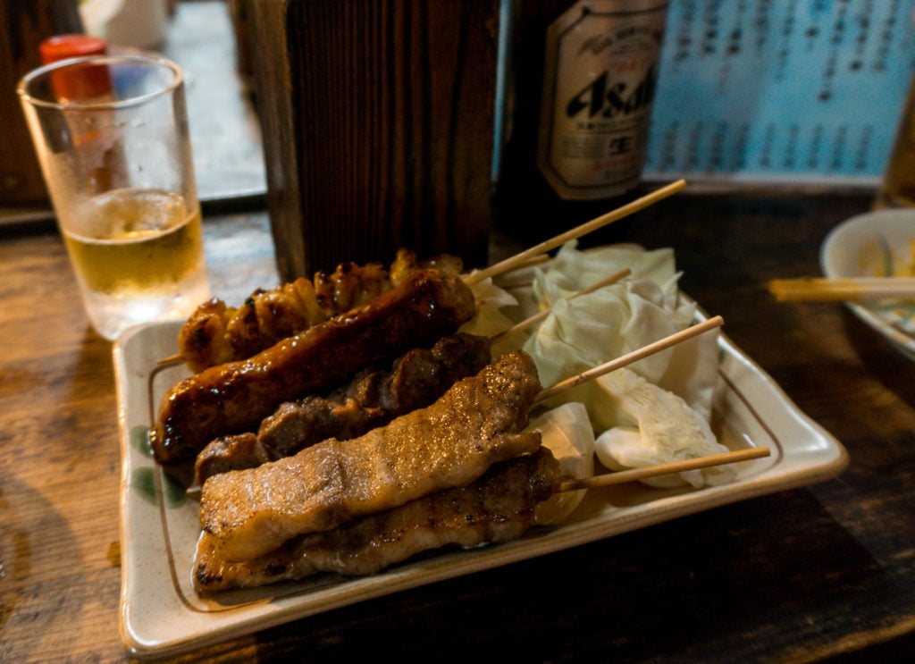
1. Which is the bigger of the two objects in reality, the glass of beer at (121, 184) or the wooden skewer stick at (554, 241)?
wooden skewer stick
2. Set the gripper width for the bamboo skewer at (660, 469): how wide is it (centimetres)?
0.3
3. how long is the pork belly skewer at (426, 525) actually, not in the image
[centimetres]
15.6
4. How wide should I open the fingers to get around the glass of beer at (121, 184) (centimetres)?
5.2
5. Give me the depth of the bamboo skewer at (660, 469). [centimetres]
28.2
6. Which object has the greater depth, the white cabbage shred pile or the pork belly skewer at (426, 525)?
white cabbage shred pile
